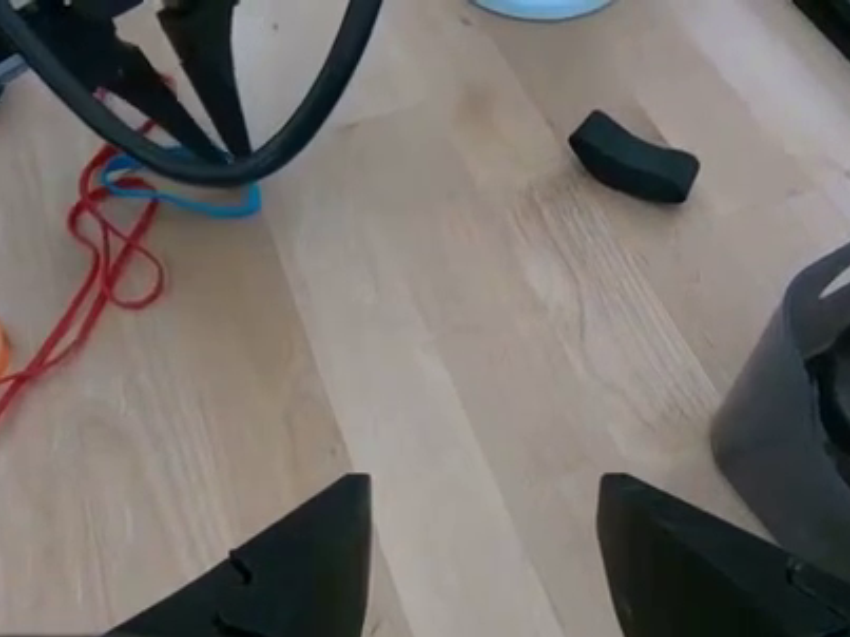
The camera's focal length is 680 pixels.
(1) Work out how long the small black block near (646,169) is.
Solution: Measured end to end, the small black block near (646,169) is approximately 2.2 inches.
